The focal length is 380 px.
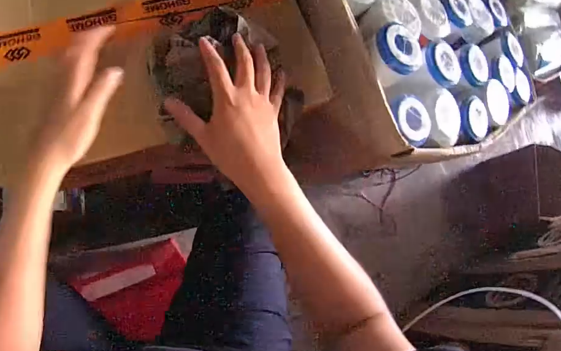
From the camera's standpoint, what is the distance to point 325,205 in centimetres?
119.5

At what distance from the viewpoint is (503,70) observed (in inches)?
21.01

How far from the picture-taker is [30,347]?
27.2 centimetres

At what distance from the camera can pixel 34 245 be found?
269mm

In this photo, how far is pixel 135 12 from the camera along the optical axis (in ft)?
1.329

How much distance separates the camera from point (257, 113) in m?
0.344

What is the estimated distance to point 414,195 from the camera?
1.343 metres
